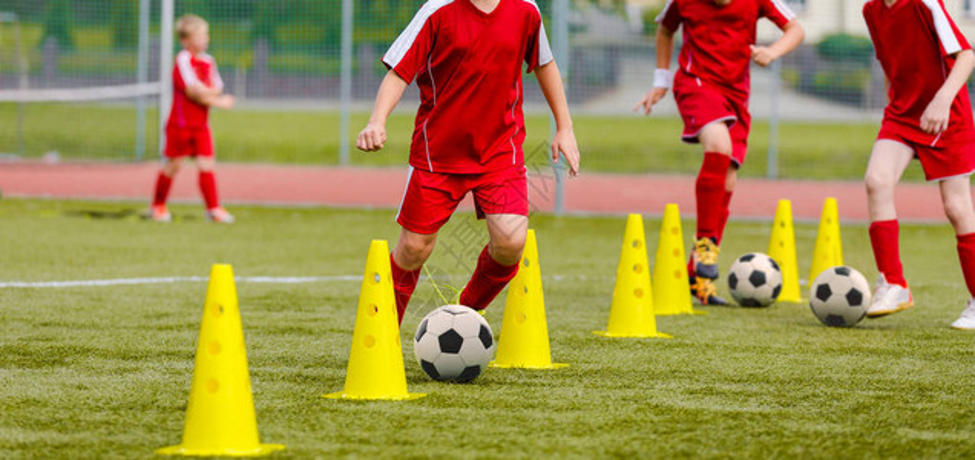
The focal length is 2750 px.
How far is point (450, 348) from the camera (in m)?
9.766
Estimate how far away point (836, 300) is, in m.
13.227
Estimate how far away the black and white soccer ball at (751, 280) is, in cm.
1472.7
